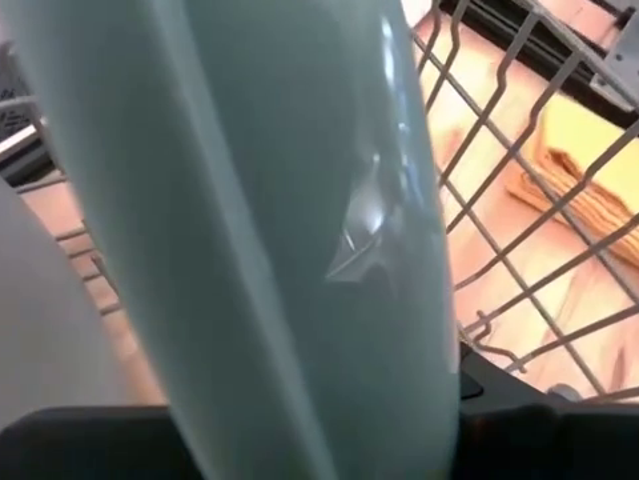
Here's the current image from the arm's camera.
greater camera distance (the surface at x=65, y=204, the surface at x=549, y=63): the surface at x=549, y=63
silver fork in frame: no
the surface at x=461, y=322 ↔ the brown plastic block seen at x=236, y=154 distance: no brown plastic block in view
